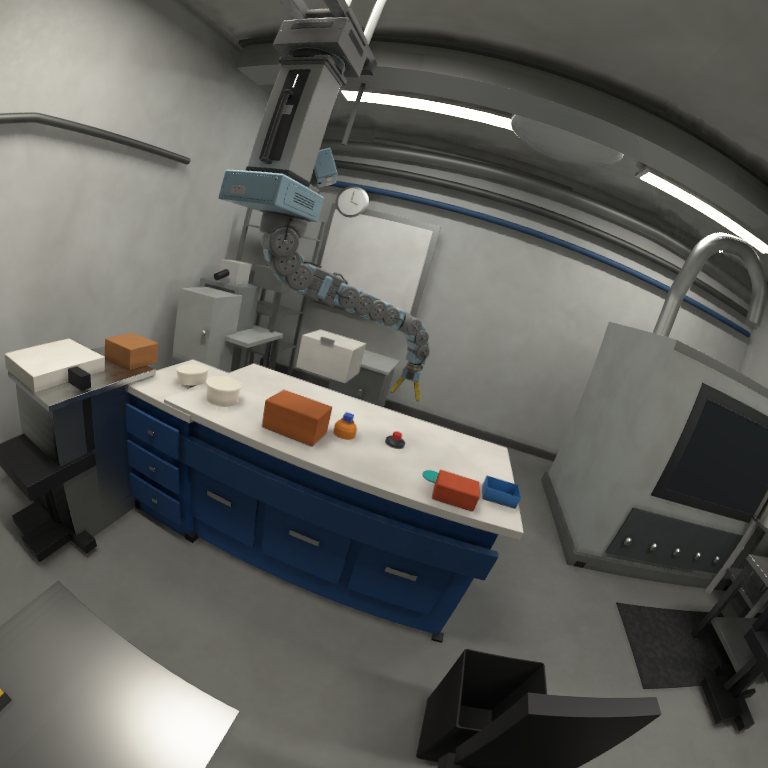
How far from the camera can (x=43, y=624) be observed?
902 millimetres

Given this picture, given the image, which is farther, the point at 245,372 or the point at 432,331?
the point at 432,331

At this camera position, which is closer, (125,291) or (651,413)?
(651,413)

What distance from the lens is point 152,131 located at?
187.2 cm

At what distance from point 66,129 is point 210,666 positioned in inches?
112.89

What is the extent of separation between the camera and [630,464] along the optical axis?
7.158 feet

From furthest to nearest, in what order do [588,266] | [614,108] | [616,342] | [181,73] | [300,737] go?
[588,266] → [616,342] → [181,73] → [614,108] → [300,737]

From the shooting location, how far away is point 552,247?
12.477 ft

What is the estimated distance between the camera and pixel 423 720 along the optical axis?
45.00 inches

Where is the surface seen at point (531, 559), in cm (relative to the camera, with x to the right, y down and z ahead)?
(111.0, 132.1, 243.6)

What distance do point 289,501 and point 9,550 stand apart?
168.1cm

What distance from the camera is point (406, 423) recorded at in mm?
2095

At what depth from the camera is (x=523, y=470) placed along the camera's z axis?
12.843 feet

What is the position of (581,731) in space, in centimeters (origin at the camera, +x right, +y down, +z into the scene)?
(46.3, 81.5, 50.7)

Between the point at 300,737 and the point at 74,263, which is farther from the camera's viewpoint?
the point at 74,263

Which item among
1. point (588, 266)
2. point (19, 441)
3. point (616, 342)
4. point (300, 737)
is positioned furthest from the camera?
point (588, 266)

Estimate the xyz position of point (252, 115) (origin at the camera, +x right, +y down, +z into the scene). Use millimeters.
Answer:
(-1274, -2602, 2793)

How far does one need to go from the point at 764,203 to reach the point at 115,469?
4.580 metres

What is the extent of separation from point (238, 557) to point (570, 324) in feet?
13.327

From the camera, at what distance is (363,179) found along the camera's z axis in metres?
4.072

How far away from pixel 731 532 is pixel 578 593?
168.4cm

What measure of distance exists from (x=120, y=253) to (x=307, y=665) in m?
2.828

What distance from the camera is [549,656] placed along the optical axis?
1572 mm
